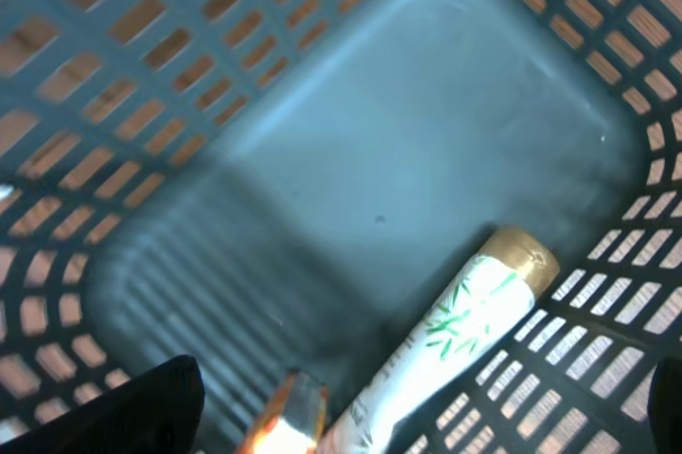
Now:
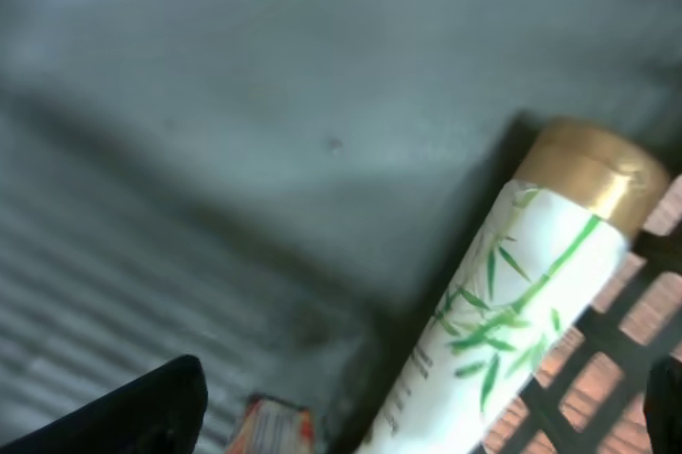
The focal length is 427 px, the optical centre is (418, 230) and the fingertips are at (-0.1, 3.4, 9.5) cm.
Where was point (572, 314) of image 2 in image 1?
[500, 330]
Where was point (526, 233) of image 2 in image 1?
[476, 276]
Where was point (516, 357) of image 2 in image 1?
[461, 342]
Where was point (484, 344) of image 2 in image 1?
[445, 330]
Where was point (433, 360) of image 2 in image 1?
[415, 339]
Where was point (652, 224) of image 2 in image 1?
[555, 294]
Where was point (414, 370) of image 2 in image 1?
[403, 346]
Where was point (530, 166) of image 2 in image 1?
[486, 246]
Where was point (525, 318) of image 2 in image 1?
[469, 320]
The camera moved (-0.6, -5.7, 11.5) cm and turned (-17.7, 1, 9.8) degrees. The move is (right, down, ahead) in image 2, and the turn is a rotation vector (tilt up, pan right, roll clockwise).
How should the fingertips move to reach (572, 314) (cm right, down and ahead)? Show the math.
Match in image 1: (500, 330)
Lens distortion: small
Without the rotation = (500, 330) rotated by (17.7, -1, -9.8) degrees = (495, 182)
Shift in y = 182 - 314 = -132 px
Pixels from centre = 182 - 230 = -48 px
Depth = (focal length × move down - pixels from centre × move ahead) / shift = (427 × (-5.7) - (-48) × 11.5) / (-132) = (-2433.9 - (-552)) / (-132) = -1881.9 / (-132) = 14.3 cm
Right of the camera = (x - centre x) × depth / focal length = (572 - 418) × 14.3 / 427 = 5.2 cm
Down from the camera = (y - centre y) × depth / focal length = (314 - 230) × 14.3 / 427 = 2.8 cm
From the fingertips = (right, down, depth) - fingertips = (5.2, 2.8, 14.3) - (-0.1, 3.4, 9.5) = (5.3, -0.6, 4.8) cm
Between the fingers? no
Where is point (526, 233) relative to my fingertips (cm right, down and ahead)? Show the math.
Match in image 1: (476, 276)
Lens distortion: small
Without the rotation = (476, 276) rotated by (17.7, -1, -9.8) degrees = (465, 133)
Shift in y = 133 - 233 = -100 px
Pixels from centre = 133 - 230 = -97 px
Depth = (focal length × move down - pixels from centre × move ahead) / shift = (427 × (-5.7) - (-97) × 11.5) / (-100) = (-2433.9 - (-1115.5)) / (-100) = -1318.4 / (-100) = 13.2 cm
Right of the camera = (x - centre x) × depth / focal length = (526 - 418) × 13.2 / 427 = 3.3 cm
Down from the camera = (y - centre y) × depth / focal length = (233 - 230) × 13.2 / 427 = 0.1 cm
From the fingertips = (right, down, depth) - fingertips = (3.3, 0.1, 13.2) - (-0.1, 3.4, 9.5) = (3.4, -3.3, 3.7) cm
Between the fingers? no
